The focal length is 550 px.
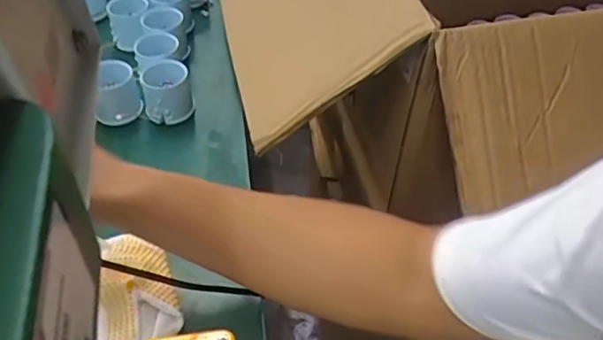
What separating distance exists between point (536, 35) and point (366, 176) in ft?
0.939

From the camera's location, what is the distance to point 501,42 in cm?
46.7

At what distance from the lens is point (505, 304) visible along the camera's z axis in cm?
33.7

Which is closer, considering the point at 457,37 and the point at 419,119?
the point at 457,37

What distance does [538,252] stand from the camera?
1.024 feet

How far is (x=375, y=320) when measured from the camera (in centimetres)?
40.8

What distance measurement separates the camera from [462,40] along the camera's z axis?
0.463m

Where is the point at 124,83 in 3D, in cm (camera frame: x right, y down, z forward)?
(-20.3, -9.9, 63.5)

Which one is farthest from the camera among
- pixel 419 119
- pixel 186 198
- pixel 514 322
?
pixel 419 119

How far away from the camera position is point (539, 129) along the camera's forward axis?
0.474 m

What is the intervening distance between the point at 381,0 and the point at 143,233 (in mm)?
314

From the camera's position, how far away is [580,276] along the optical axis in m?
0.295

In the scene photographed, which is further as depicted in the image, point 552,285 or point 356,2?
point 356,2

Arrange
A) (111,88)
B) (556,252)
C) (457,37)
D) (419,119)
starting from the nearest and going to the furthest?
(556,252) < (457,37) < (419,119) < (111,88)

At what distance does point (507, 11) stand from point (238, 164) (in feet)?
2.688

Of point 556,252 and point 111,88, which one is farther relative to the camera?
point 111,88

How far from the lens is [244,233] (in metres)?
0.396

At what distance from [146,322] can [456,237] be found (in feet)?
0.834

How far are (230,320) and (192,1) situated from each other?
0.532m

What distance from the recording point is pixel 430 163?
0.556m

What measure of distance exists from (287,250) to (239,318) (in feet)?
0.326

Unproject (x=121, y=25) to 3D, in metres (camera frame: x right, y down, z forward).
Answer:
(-0.235, -0.189, 0.723)

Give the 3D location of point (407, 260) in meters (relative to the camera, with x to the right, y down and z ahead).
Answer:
(0.077, 0.066, 0.402)
